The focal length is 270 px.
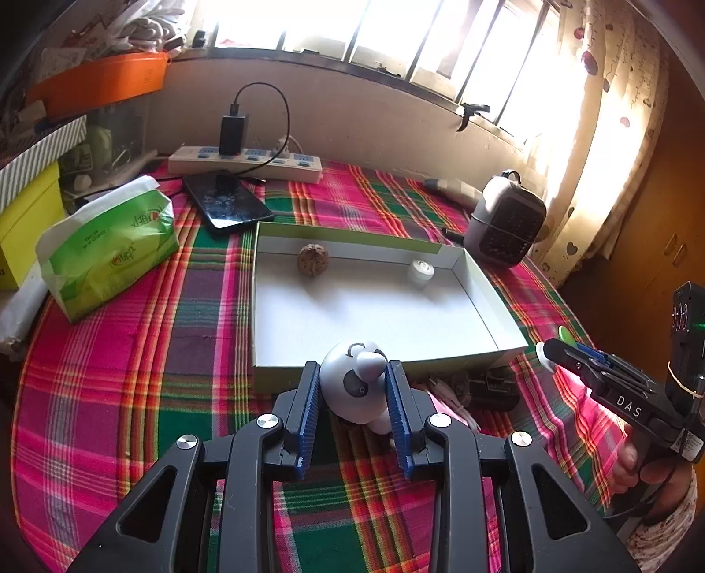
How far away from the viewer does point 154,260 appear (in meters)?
0.188

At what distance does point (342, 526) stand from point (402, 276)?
23.8cm

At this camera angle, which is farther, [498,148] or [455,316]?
[498,148]

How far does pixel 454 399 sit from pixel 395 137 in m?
0.554

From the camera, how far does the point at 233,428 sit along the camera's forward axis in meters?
0.139

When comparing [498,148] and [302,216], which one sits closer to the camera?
[302,216]

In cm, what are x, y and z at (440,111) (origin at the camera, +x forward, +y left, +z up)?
(48.6, -20.2, 43.0)

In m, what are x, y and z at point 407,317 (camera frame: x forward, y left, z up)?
(0.246, -0.051, -0.016)

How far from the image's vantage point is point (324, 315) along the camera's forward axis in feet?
0.719

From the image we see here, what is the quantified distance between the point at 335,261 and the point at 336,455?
18.3 cm

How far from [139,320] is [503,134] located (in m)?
0.824

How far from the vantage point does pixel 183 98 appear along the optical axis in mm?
339

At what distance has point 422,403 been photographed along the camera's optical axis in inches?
3.42

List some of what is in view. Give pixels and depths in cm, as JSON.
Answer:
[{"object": "white toy", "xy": [352, 381], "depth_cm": 11.1}]

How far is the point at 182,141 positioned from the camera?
401 mm

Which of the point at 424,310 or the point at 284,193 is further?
the point at 284,193

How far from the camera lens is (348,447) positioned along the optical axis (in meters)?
0.153

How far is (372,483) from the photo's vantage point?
0.139 m
